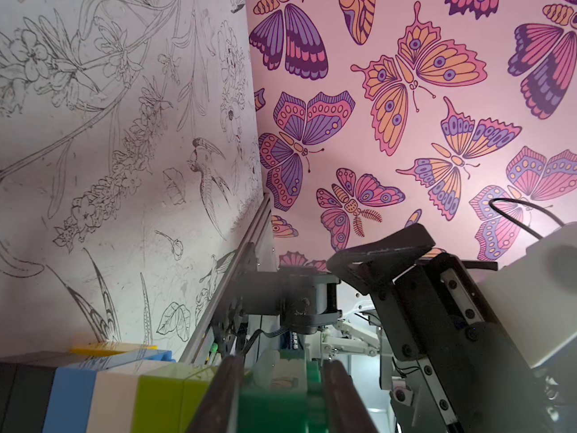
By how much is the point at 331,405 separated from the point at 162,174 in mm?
249

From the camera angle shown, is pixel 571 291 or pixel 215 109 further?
pixel 215 109

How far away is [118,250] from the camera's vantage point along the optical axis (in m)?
0.22

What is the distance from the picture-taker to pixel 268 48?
59.8 centimetres

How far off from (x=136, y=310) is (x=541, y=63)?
0.76 metres

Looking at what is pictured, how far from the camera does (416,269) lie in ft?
0.76

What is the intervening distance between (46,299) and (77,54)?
0.450 ft

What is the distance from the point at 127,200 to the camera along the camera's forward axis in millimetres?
227

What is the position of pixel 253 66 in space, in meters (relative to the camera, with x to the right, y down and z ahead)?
(-0.074, -0.293, 0.615)

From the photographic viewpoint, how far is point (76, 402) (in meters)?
0.12

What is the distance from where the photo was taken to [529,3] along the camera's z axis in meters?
0.53

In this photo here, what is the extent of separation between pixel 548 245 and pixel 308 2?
0.57 metres

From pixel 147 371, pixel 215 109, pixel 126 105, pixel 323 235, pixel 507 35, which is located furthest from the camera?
pixel 323 235

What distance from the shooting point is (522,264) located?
0.17 m

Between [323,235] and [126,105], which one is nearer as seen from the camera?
[126,105]

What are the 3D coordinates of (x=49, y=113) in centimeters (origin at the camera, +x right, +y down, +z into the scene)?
(-13.3, -5.4, 16.3)

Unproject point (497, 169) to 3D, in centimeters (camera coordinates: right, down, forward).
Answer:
(44.6, -9.6, 64.6)

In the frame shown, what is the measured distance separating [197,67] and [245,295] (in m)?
0.30

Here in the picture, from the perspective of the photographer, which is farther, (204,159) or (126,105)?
(204,159)

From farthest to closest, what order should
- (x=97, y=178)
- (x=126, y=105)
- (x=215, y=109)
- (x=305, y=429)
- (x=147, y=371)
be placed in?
1. (x=215, y=109)
2. (x=126, y=105)
3. (x=97, y=178)
4. (x=147, y=371)
5. (x=305, y=429)

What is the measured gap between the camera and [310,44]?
58.8 cm

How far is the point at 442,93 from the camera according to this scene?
0.60m

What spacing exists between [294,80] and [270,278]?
0.39 meters
